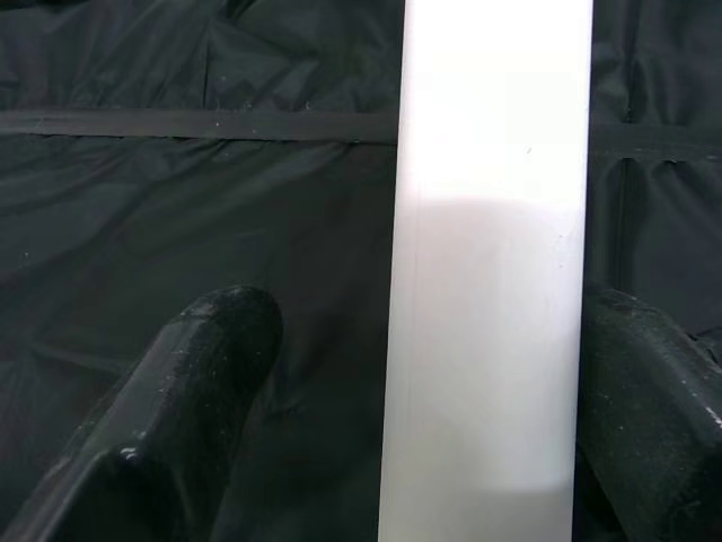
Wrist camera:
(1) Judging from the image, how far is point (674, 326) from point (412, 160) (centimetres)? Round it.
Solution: Approx. 5 centimetres.
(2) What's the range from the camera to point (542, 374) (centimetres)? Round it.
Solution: Approx. 7 centimetres.
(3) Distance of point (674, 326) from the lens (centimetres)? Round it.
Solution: Approx. 7 centimetres.
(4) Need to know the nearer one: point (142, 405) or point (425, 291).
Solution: Point (142, 405).
